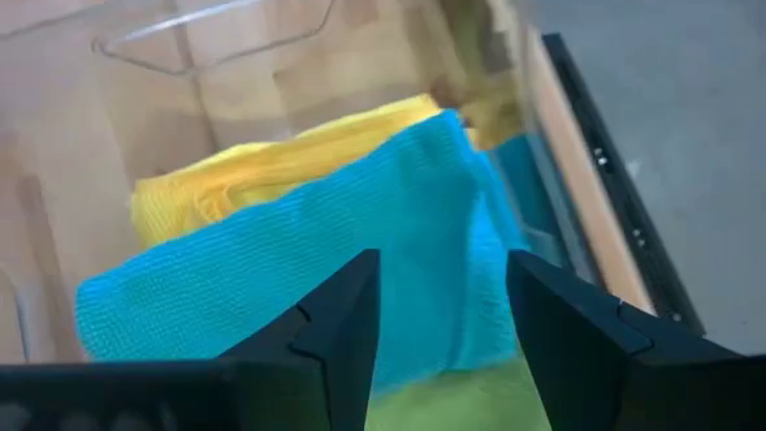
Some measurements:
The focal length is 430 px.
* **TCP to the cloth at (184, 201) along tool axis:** 2.3 inches
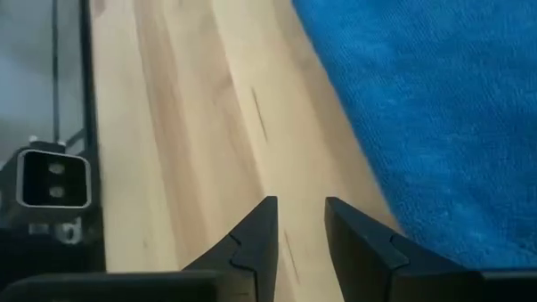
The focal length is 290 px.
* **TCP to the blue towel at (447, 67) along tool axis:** 1.6 inches
